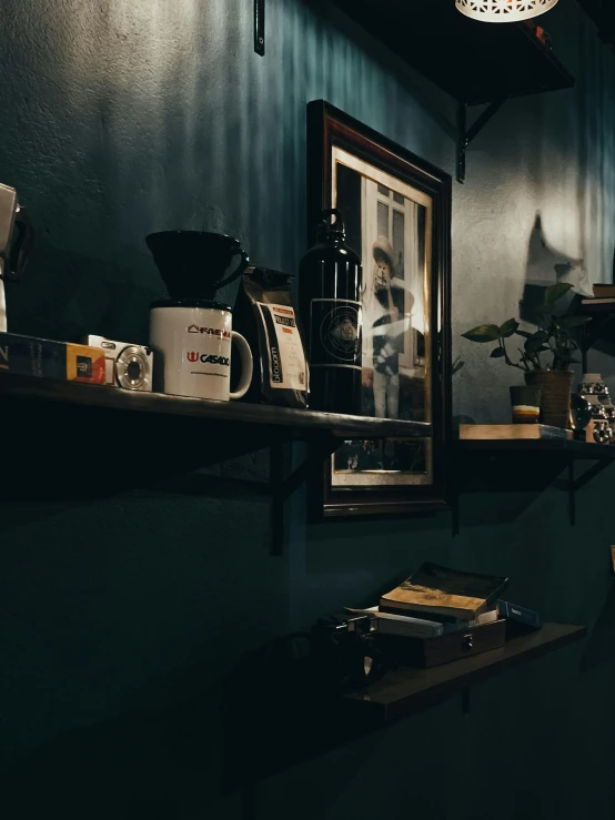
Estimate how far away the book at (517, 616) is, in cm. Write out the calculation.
Endpoints: (499, 618), (540, 618)
Actual size ≈ 10.4 cm
Size in the image = 540 − 499 = 41 px
Focal length ≈ 940 px
Depth = focal length × actual size ÷ size in the image = 940 × 10.4 ÷ 41 = 238.4 cm
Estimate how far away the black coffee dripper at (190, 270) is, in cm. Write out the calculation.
Endpoints: (153, 262), (248, 262)
Actual size ≈ 14.2 cm
Size in the image = 248 − 153 = 95 px
Depth = focal length × actual size ÷ size in the image = 940 × 14.2 ÷ 95 = 140.5 cm
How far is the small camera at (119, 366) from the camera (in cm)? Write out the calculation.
Endpoints: (85, 343), (153, 358)
Actual size ≈ 9.3 cm
Size in the image = √((153 − 85)² + (358 − 343)²) = 70 px
Depth = focal length × actual size ÷ size in the image = 940 × 9.3 ÷ 70 = 124.9 cm
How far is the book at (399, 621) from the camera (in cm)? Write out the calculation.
Endpoints: (346, 615), (443, 631)
Actual size ≈ 20.6 cm
Size in the image = √((443 − 346)² + (631 − 615)²) = 98 px
Depth = focal length × actual size ÷ size in the image = 940 × 20.6 ÷ 98 = 197.6 cm
